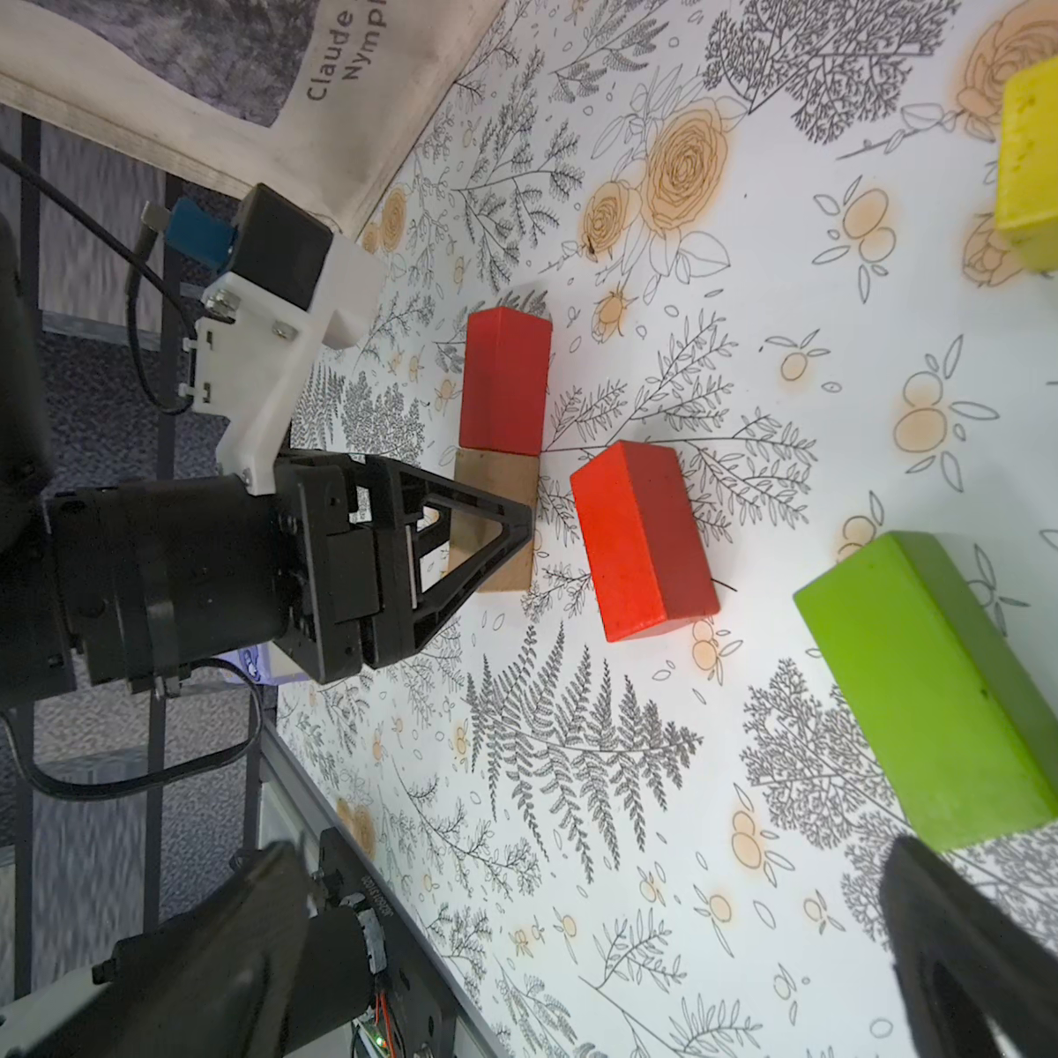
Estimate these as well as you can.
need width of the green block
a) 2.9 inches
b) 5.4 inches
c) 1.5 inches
c)
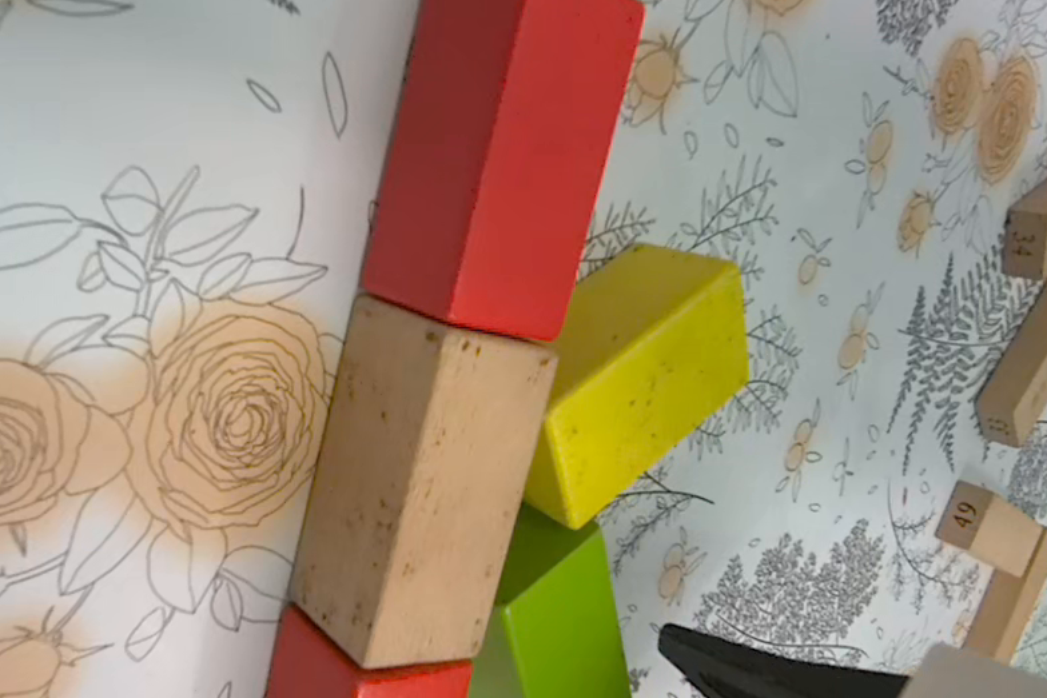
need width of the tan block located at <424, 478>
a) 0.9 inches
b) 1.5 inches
b)
